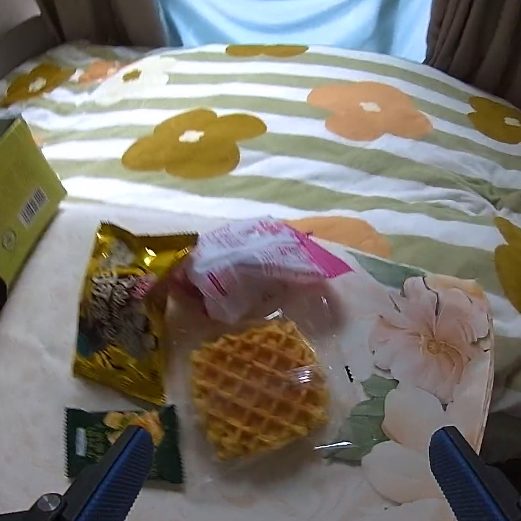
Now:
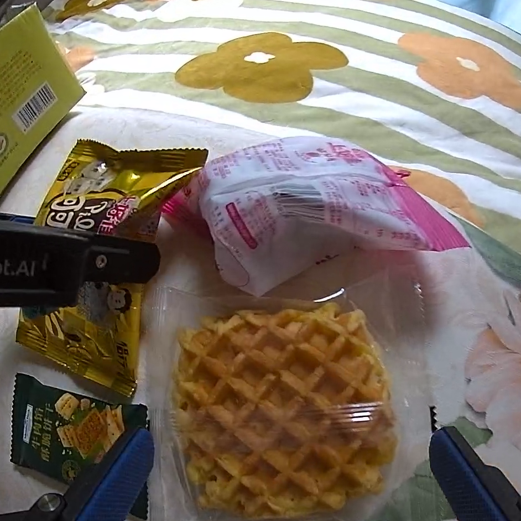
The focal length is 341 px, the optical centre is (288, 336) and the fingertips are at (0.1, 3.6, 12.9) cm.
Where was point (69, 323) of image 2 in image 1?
[115, 358]
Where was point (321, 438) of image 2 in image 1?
[283, 394]
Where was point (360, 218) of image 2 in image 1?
[283, 269]
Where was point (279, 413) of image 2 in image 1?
[257, 385]
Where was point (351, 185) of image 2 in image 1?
[275, 249]
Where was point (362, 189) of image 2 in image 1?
[283, 251]
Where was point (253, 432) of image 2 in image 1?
[244, 399]
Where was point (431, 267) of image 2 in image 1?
[334, 288]
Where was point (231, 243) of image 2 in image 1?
[213, 295]
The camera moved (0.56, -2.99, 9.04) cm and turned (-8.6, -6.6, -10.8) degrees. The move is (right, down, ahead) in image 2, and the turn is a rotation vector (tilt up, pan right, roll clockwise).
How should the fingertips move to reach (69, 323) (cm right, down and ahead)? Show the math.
In image 1: (115, 358)
Lens distortion: too large to triangulate
Depth by eye ≈ 13.8 cm
Right of the camera ≈ -10.5 cm
Down from the camera ≈ -0.6 cm
Offset = (right, down, depth) − fingertips = (-10.5, -0.6, 13.8) − (0.1, 3.6, 12.9) = (-10.6, -4.2, 0.9) cm
Is that point where the fingertips would close? no
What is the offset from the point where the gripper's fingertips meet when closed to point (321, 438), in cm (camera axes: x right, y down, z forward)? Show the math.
In image 1: (283, 394)
Lens distortion: small
With the camera's turn undone = (283, 394) rotated by (8.6, 6.6, 10.8) degrees = (316, 344)
Parallax in y = 344 − 438 = -94 px
Pixels from centre = 344 − 336 = 8 px
Depth = (focal length × move down − pixels from centre × move ahead) / parallax = (341 × (-2.99) − 8 × 9.04) / (-94) = (-1019.59 − 72.32) / (-94) = -1091.91 / (-94) = 11.6 cm
Right of the camera = (x − centre x) × depth / focal length = (321 − 288) × 11.6 / 341 = 1.1 cm
Down from the camera = (y − centre y) × depth / focal length = (438 − 336) × 11.6 / 341 = 3.5 cm
Offset = (right, down, depth) − fingertips = (1.1, 3.5, 11.6) − (0.1, 3.6, 12.9) = (1.0, -0.1, -1.3) cm
Is that point where the fingertips would close? yes
